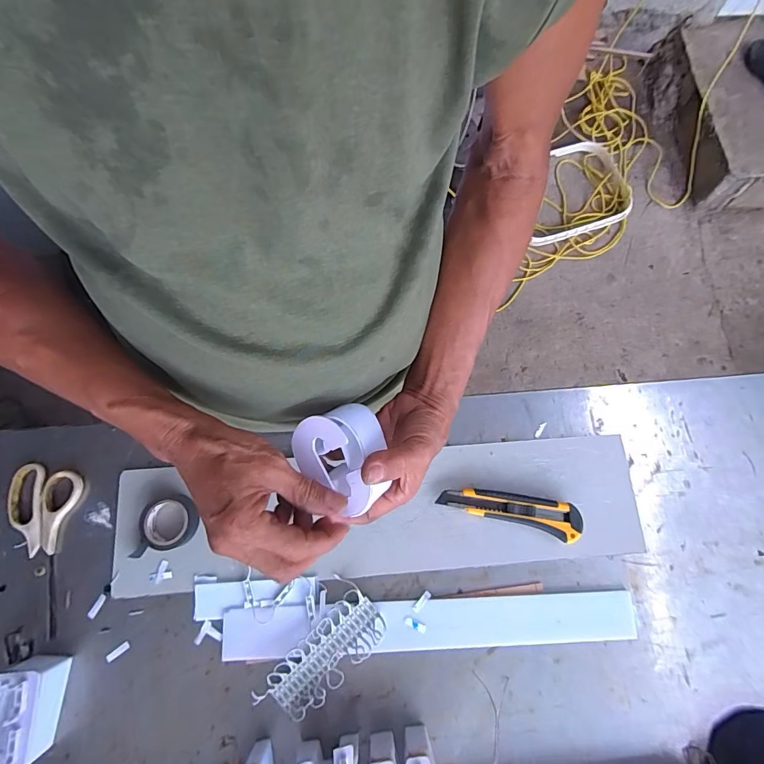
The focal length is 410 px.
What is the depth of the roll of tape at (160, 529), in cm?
46.3
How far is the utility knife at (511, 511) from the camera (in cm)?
47.3
